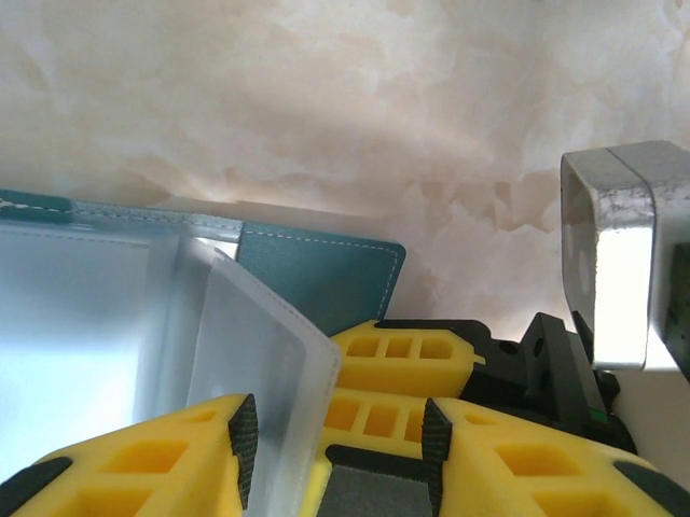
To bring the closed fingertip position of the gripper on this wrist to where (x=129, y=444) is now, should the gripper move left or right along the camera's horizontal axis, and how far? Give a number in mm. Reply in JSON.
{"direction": "left", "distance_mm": 35}

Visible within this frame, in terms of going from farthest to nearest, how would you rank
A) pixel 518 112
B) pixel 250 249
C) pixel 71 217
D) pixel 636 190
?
pixel 518 112 > pixel 250 249 > pixel 71 217 > pixel 636 190

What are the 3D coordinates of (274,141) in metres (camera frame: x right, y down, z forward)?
(-0.018, -0.035, 0.123)

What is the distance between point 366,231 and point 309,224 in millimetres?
22

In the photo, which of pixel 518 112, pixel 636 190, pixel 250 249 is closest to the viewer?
pixel 636 190

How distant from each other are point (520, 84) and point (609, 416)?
4.61 inches

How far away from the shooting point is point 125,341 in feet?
0.390

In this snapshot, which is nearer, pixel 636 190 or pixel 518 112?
pixel 636 190

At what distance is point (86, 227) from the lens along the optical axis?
0.349 feet

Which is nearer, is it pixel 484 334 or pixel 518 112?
pixel 484 334

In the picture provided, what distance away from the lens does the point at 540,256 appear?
0.197 metres

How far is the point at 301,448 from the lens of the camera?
9.2 centimetres

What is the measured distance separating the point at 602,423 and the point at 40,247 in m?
0.148

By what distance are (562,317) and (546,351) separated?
108 mm

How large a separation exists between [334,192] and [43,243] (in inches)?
3.20

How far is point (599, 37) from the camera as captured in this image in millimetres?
168

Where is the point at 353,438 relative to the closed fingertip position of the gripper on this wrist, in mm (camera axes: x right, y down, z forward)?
(3, 10, 12)

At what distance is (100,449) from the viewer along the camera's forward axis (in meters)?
0.066

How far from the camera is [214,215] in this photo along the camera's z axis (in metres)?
0.123

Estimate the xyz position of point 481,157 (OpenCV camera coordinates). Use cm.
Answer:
(5.5, -4.0, 16.1)

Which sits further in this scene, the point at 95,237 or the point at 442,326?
the point at 442,326

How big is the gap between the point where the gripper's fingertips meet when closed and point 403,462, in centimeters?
1.9

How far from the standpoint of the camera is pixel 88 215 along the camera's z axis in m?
0.107

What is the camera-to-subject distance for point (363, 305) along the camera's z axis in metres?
0.153

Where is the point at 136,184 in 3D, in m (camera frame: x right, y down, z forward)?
(-0.053, -0.020, 0.111)

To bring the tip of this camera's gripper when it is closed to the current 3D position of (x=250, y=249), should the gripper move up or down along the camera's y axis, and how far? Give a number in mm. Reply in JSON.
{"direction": "up", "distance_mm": 38}

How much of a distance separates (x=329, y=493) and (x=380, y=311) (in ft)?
0.229
